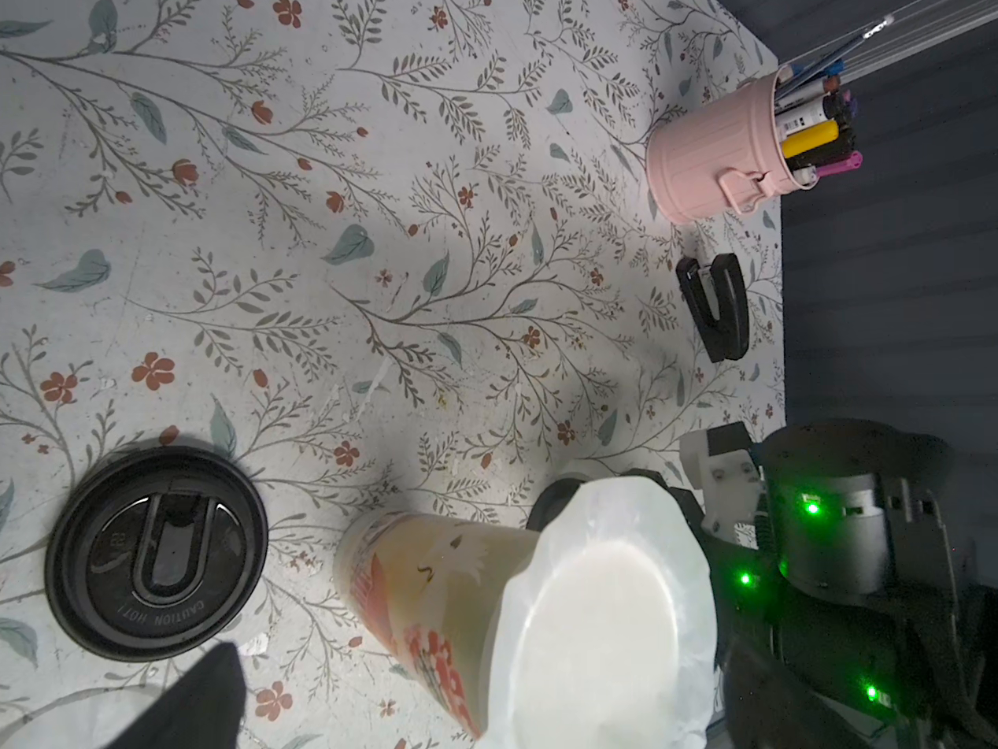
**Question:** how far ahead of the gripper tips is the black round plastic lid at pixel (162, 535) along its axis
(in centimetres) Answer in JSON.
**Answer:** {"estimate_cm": 11.5}

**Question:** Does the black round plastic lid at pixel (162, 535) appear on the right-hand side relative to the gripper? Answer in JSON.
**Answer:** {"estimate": false}

